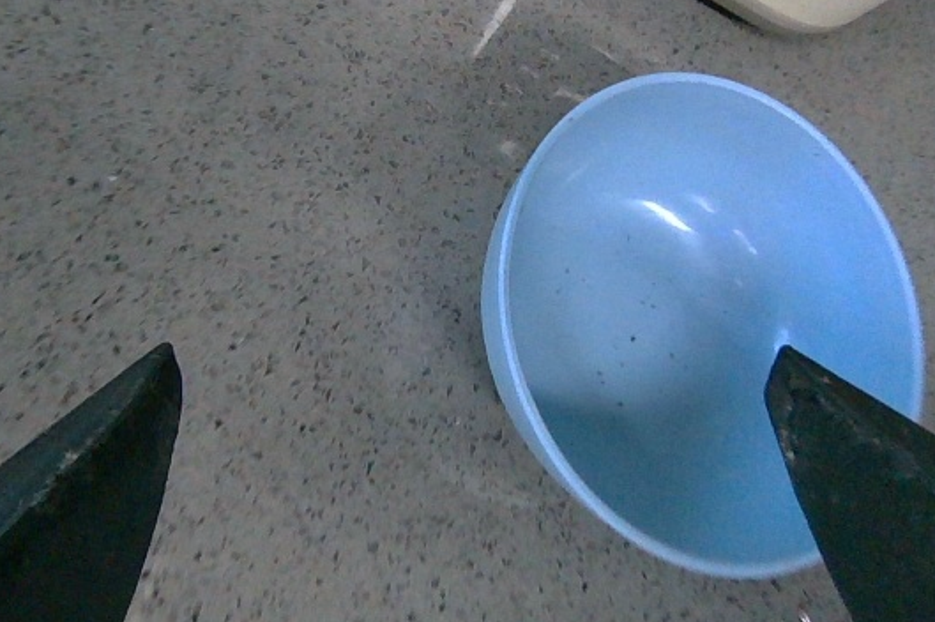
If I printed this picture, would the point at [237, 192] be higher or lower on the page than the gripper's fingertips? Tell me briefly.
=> In the picture, the point at [237, 192] appears higher than the gripper's fingertips.
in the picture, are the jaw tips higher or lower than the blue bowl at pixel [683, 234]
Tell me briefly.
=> The jaw tips are lower in the picture.
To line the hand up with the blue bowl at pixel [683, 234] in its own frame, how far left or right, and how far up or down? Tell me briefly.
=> Shift 0.088 metres to the right and 0.055 metres down.
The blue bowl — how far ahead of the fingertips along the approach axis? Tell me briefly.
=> It's 0.130 metres.
